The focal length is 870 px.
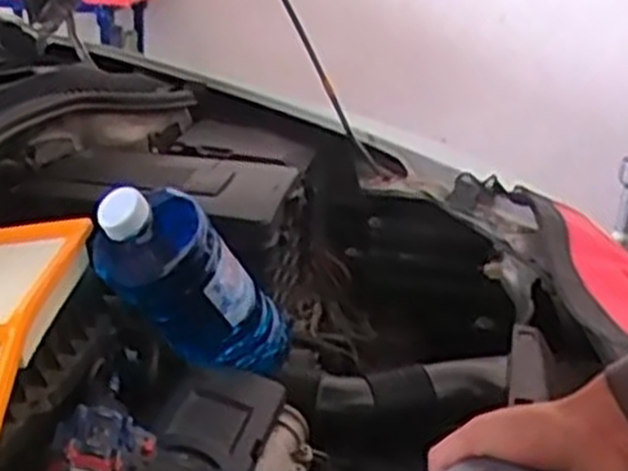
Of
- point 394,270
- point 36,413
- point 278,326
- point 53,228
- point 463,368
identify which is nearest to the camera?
point 36,413

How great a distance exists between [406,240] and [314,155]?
17.9 cm

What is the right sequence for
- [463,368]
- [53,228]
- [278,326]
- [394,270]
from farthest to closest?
[394,270]
[463,368]
[278,326]
[53,228]

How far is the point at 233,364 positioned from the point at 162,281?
0.480 feet

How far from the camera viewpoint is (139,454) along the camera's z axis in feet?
1.93

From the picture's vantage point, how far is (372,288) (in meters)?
1.28

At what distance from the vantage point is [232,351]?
31.77 inches

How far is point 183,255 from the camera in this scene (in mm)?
710

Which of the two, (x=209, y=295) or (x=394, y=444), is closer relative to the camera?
(x=209, y=295)

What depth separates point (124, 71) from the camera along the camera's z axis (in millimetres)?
1385

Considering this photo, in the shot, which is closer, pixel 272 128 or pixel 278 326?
pixel 278 326

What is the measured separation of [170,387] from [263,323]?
0.11 metres

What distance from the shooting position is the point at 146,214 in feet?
2.27

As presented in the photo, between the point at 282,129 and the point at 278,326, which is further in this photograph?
the point at 282,129

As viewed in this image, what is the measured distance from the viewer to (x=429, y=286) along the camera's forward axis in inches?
51.33

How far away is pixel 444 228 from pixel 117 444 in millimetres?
789

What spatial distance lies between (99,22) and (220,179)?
1474mm

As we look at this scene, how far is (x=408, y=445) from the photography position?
89.5 cm

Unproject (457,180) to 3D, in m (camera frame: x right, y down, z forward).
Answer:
(0.185, -0.071, 1.192)

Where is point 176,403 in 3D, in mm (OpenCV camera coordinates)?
(-116, 143, 729)

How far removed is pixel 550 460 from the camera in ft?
1.73

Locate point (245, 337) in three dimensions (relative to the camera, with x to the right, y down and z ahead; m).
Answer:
(-0.063, 0.094, 0.800)

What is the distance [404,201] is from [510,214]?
0.16m
